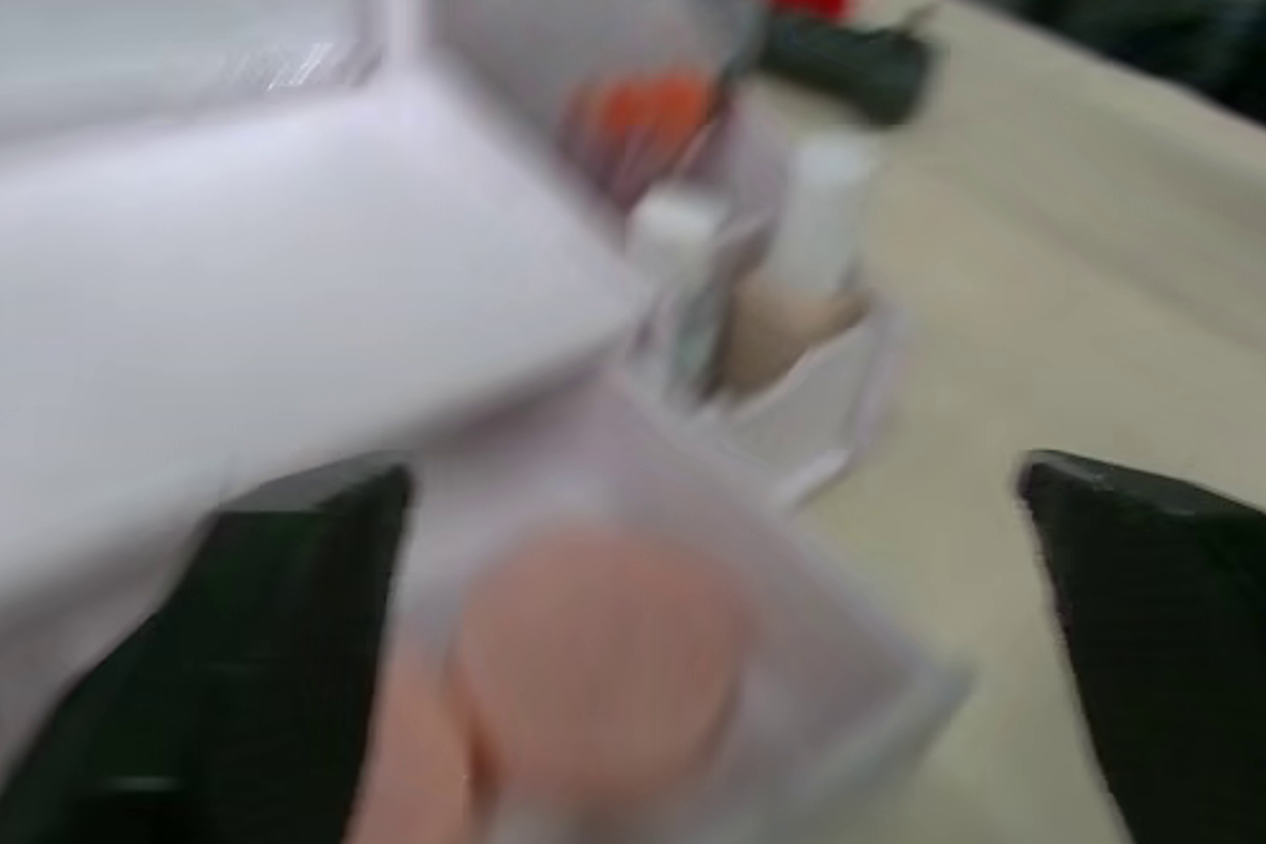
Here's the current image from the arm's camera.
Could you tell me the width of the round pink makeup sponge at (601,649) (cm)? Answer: Just about 5.3 cm.
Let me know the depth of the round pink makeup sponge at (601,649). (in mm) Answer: Roughly 192 mm.
